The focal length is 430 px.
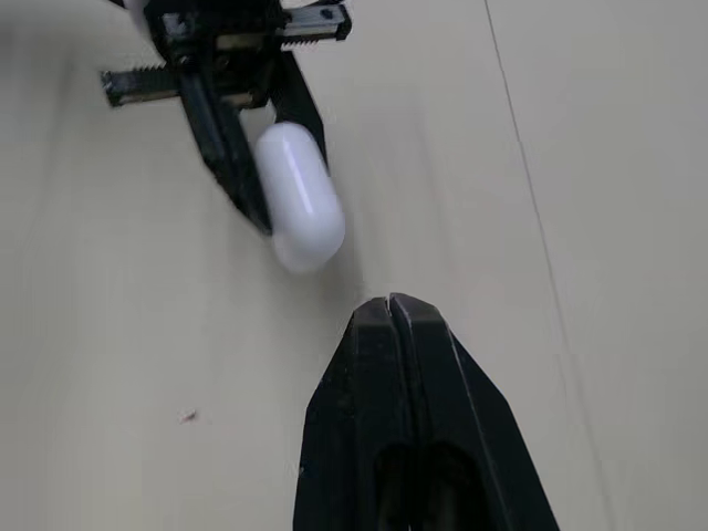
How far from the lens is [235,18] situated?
165mm

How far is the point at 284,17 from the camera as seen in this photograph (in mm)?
176

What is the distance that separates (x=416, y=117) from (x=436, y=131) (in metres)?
0.02

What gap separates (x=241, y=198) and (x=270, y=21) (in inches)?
2.96

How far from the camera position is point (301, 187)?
143 millimetres

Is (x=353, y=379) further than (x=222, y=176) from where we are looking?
No

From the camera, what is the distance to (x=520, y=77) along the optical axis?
0.35 meters

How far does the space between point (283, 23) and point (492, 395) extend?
16.9 cm

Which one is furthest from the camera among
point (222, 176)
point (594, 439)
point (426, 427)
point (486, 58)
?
point (486, 58)

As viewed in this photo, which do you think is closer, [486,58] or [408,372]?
[408,372]

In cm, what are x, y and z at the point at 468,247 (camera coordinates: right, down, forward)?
(7.5, -1.5, 28.9)

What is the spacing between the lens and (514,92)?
341mm

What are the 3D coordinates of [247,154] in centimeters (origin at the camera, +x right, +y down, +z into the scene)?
(-4.0, -4.2, 15.7)

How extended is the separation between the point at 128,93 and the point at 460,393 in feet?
0.59

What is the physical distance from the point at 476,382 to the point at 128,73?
7.30 inches

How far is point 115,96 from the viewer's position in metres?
0.17

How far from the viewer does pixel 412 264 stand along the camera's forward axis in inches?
10.98

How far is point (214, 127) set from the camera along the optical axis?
0.16 m

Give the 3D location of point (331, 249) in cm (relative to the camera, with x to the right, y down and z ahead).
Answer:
(-0.8, -0.7, 14.4)

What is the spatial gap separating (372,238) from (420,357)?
21.6 cm

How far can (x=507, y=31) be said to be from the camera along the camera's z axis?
1.173ft

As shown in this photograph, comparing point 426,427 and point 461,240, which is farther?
point 461,240

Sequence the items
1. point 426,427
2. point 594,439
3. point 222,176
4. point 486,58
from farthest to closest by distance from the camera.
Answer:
point 486,58, point 594,439, point 222,176, point 426,427
